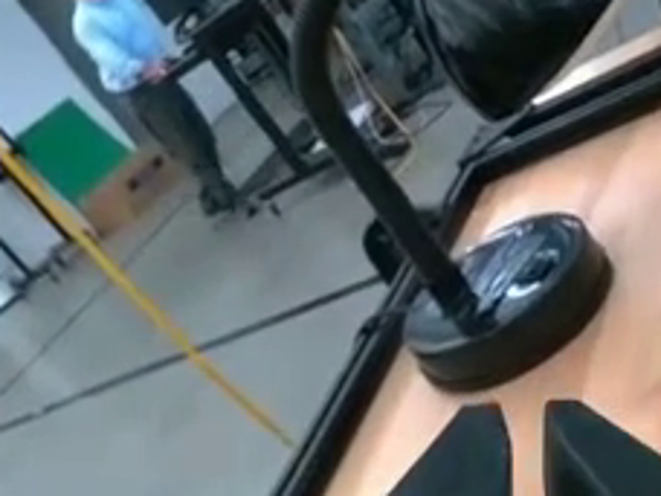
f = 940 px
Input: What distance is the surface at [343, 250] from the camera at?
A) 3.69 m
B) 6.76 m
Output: A
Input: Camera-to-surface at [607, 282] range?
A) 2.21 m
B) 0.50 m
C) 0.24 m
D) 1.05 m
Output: B
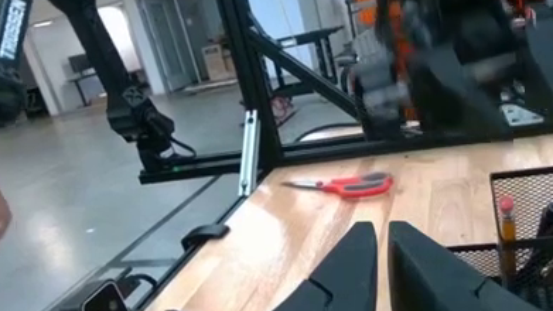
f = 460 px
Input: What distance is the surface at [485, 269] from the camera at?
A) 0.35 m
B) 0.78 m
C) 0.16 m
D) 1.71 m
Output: A
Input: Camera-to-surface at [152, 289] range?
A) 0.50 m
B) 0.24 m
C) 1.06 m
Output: A
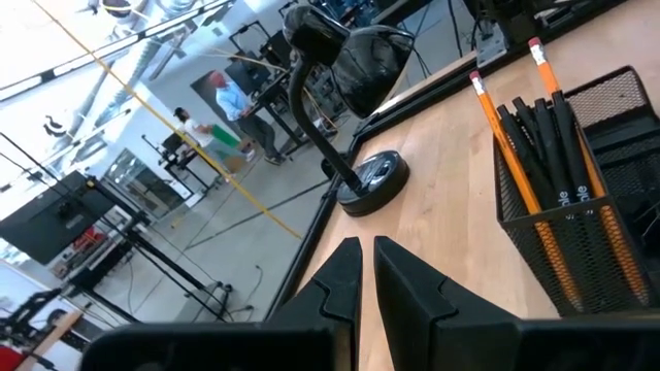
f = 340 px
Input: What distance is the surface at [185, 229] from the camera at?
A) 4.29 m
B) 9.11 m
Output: A
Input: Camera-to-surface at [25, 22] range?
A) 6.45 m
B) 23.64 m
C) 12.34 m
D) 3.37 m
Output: D
